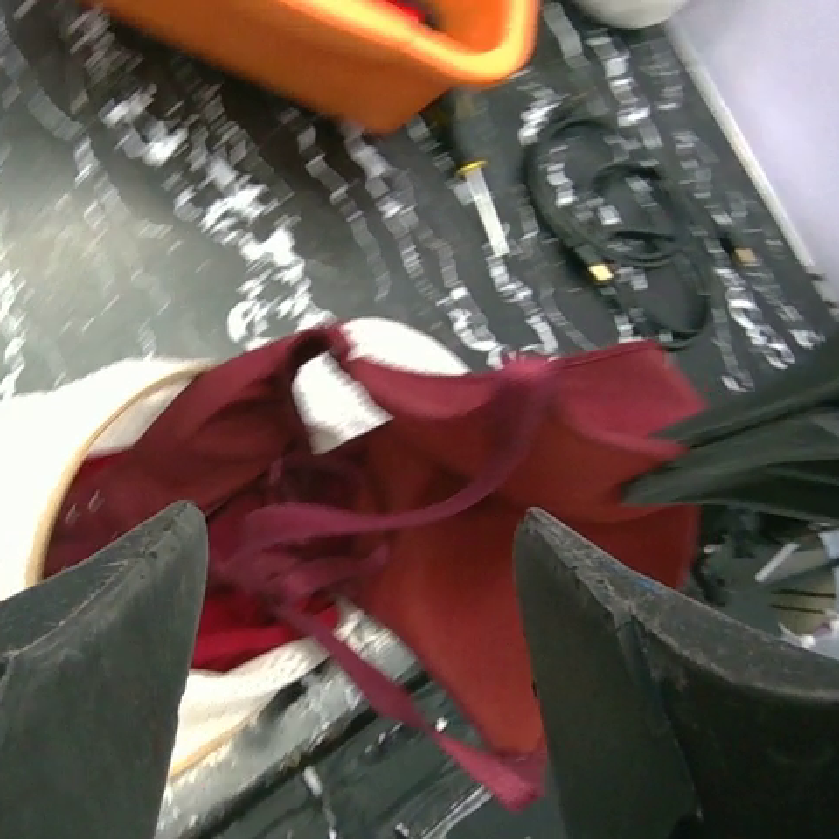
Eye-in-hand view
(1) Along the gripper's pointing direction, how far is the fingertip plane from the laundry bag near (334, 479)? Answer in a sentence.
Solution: Projected onto the approach axis, the distance from the fingertips to the laundry bag near (334, 479) comes to 9.1 cm.
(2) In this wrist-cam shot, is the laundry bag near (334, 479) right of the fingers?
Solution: No
